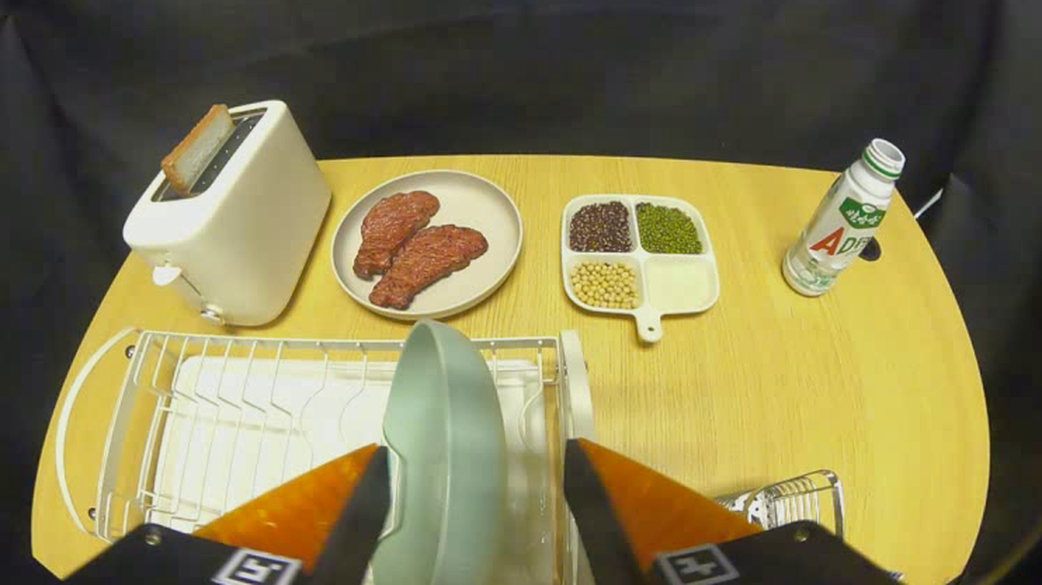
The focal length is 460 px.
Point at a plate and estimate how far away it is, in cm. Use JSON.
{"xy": [473, 204], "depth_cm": 49.7}
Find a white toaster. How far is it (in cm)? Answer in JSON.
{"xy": [223, 239], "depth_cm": 33.7}
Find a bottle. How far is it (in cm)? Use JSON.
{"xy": [854, 206], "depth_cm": 29.4}
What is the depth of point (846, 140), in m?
0.57
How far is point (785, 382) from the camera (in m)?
0.34
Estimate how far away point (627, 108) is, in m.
0.59
